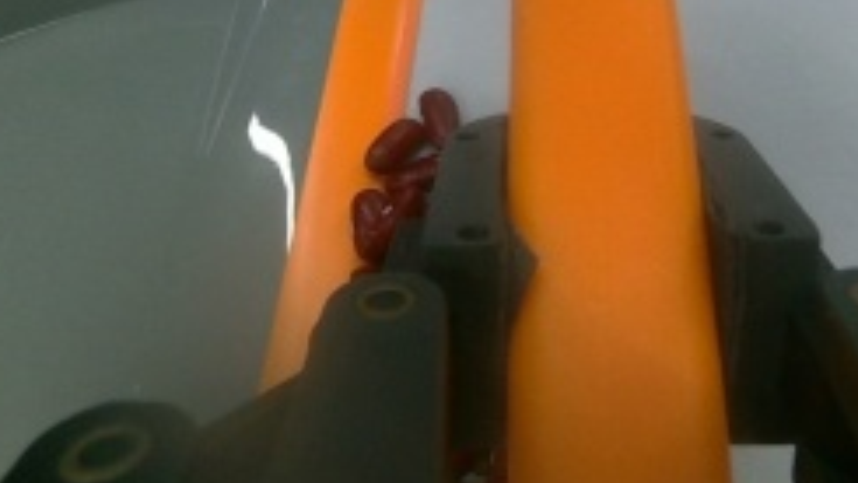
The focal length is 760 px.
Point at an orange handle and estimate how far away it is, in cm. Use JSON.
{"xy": [618, 439], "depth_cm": 7.3}
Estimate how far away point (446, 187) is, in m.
0.091
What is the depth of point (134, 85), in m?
0.169
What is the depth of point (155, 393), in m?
0.141
